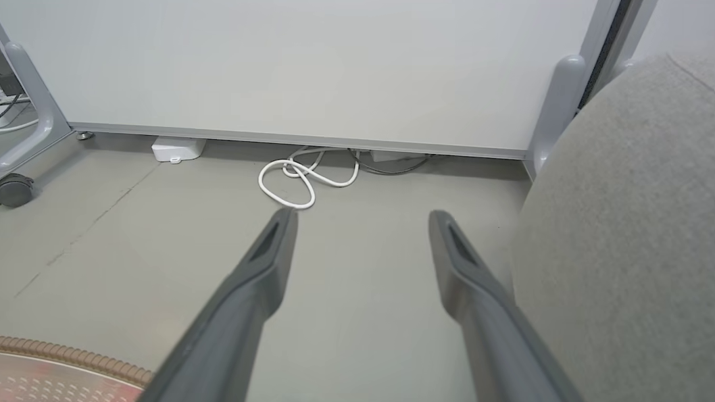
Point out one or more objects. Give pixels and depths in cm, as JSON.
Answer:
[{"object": "seat", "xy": [666, 265], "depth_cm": 13.8}]

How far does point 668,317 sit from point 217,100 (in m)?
0.655

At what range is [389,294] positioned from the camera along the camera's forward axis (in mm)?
460

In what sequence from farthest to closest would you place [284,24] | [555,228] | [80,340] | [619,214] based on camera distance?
[284,24] > [80,340] > [555,228] > [619,214]

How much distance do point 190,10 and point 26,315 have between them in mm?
498

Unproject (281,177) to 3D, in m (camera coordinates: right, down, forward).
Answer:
(-0.151, -0.047, 0.661)

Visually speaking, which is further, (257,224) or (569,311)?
(257,224)

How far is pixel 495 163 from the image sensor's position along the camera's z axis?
26.75 inches

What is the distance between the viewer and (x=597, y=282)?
0.181 m

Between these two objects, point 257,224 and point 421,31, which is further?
point 257,224

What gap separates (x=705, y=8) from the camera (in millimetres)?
388

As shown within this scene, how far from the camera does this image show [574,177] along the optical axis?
23.1 centimetres

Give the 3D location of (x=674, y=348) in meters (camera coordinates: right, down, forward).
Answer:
(0.127, 0.059, 0.123)

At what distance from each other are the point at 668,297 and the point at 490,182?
0.526m

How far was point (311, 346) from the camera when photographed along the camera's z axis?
0.408m

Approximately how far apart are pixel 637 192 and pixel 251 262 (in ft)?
0.636

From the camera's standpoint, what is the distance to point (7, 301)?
0.461m

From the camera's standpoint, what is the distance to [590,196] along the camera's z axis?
0.678 ft
